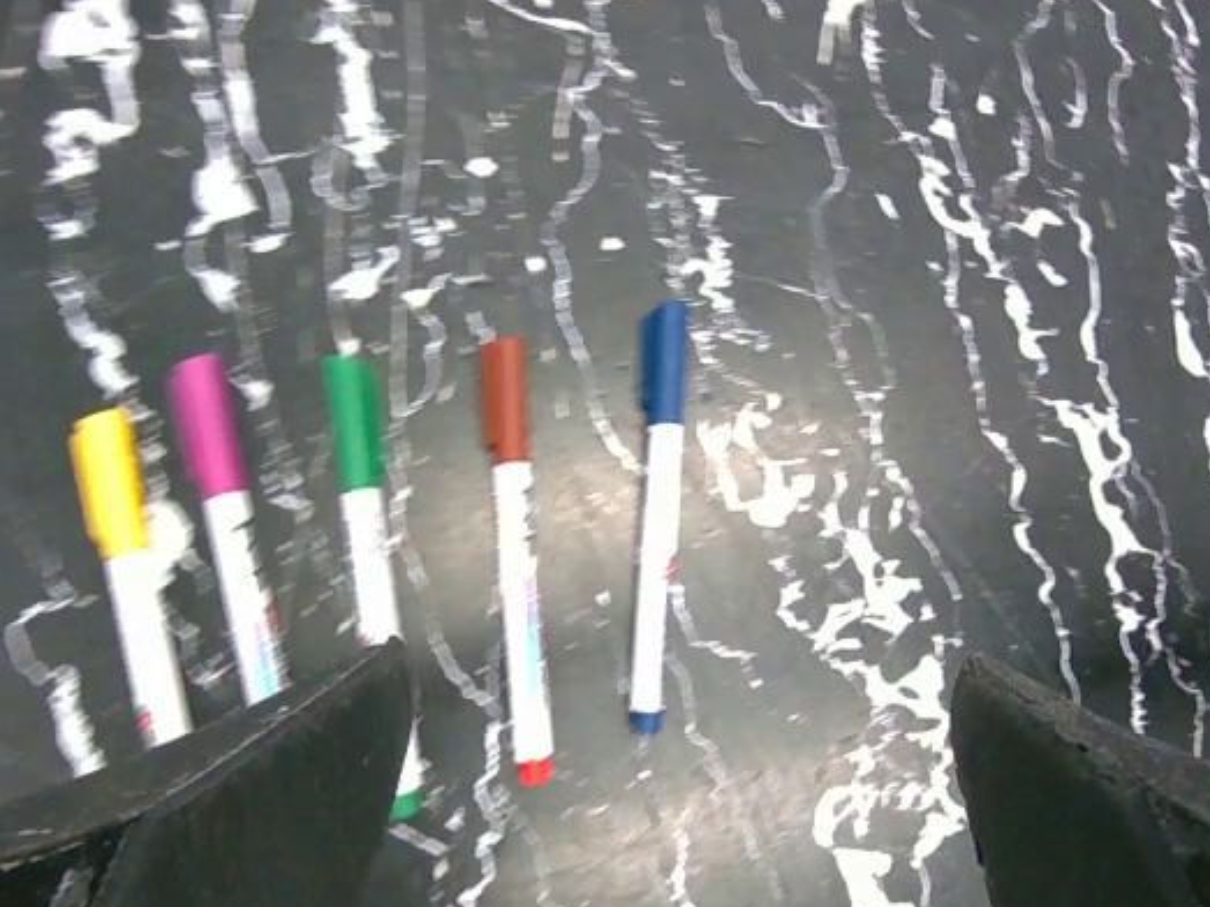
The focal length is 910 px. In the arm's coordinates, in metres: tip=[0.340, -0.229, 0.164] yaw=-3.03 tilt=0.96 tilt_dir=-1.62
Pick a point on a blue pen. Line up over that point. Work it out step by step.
Blue pen: at (648, 572)
Where the gripper would land: (579, 646)
Offset right in the picture ≈ 0.023 m
Offset up in the picture ≈ 0.025 m
Picture right, in the arm's axes = (cos(yaw), sin(yaw)) = (cos(-3.03), sin(-3.03)) = (-0.994, -0.111)
Picture up, in the arm's axes = (-sin(yaw), cos(yaw)) = (0.111, -0.994)
Move = offset right × picture right + offset up × picture up = 0.023 × (-0.994, -0.111) + 0.025 × (0.111, -0.994) = (-0.020, -0.027) m
New position = tip + move = (0.340, -0.229) + (-0.020, -0.027) = (0.320, -0.256) m
Distance to move = √((-0.020)² + (-0.027)²) = 0.034 m
Lined up before the move (within 0.02 m)? 0.034 ≥ 0.02, so no
